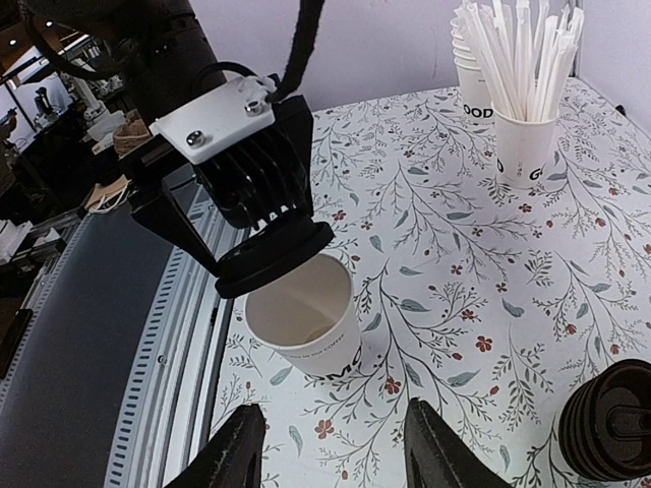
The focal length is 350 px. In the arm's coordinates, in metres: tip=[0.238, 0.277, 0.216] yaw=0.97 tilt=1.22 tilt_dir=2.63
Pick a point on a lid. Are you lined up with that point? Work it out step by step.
Lid: at (292, 239)
Where the gripper would land if it went straight down: (390, 474)
Offset right in the picture ≈ -0.030 m
Offset up in the picture ≈ 0.113 m
Picture right, in the arm's axes = (cos(yaw), sin(yaw)) = (cos(0.97), sin(0.97)) = (0.565, 0.825)
Picture up, in the arm's axes = (-sin(yaw), cos(yaw)) = (-0.825, 0.565)
Move = offset right * picture right + offset up * picture up = -0.030 * (0.565, 0.825) + 0.113 * (-0.825, 0.565) = (-0.110, 0.039) m
Target = tip + move = (0.238, 0.277) + (-0.110, 0.039) = (0.128, 0.316) m
Length of the move = sqrt((-0.110)^2 + 0.039^2) = 0.117 m
Lined up (within 0.02 m)? 0.117 >= 0.02, so no
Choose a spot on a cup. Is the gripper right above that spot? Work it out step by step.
Cup: at (523, 141)
Where the gripper would land if it went straight down: (390, 474)
Offset right in the picture ≈ 0.210 m
Offset up in the picture ≈ 0.303 m
Picture right, in the arm's axes = (cos(yaw), sin(yaw)) = (cos(0.97), sin(0.97)) = (0.565, 0.825)
Picture up, in the arm's axes = (-sin(yaw), cos(yaw)) = (-0.825, 0.565)
Move = offset right * picture right + offset up * picture up = 0.210 * (0.565, 0.825) + 0.303 * (-0.825, 0.565) = (-0.131, 0.344) m
Target = tip + move = (0.238, 0.277) + (-0.131, 0.344) = (0.107, 0.621) m
Length of the move = sqrt((-0.131)^2 + 0.344^2) = 0.368 m
Lined up (within 0.02 m)? 0.368 >= 0.02, so no
